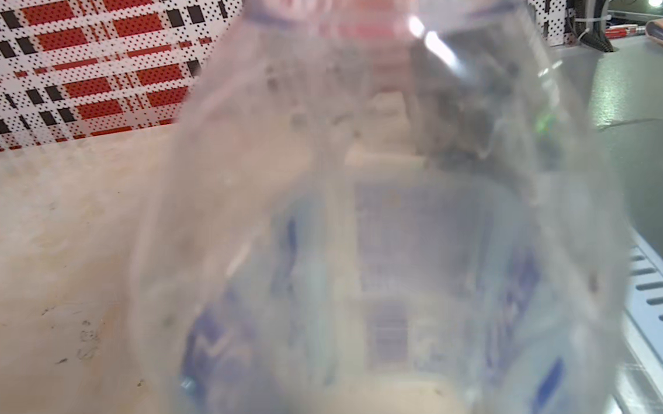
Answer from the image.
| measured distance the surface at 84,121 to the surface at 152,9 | 22.3 centimeters |
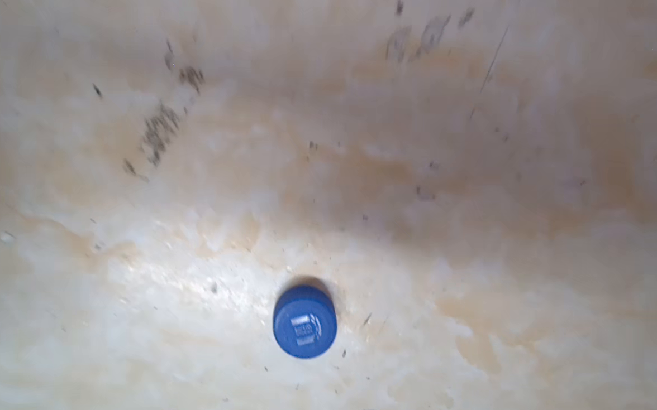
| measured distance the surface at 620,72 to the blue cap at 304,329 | 18.0 centimeters |
